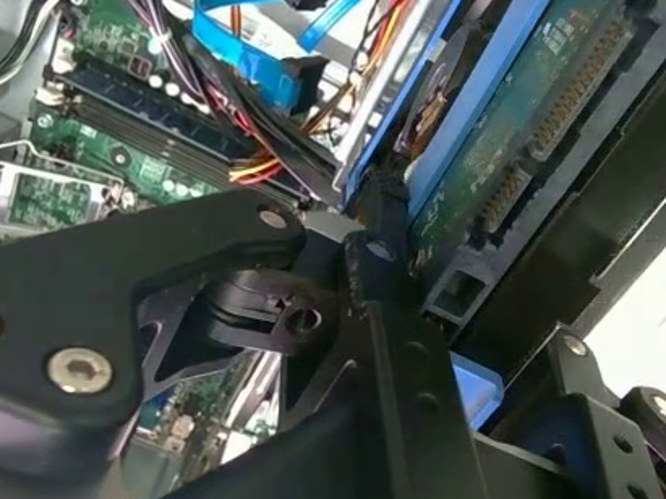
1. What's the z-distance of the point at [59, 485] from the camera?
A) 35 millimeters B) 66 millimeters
B
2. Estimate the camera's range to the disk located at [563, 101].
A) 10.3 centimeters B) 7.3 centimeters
A
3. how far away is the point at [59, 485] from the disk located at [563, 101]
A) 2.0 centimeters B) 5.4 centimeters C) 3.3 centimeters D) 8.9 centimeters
D
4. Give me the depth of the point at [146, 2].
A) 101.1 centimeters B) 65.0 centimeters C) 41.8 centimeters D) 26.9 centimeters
D
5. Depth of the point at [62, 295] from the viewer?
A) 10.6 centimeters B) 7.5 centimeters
B
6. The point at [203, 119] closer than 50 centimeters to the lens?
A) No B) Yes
B
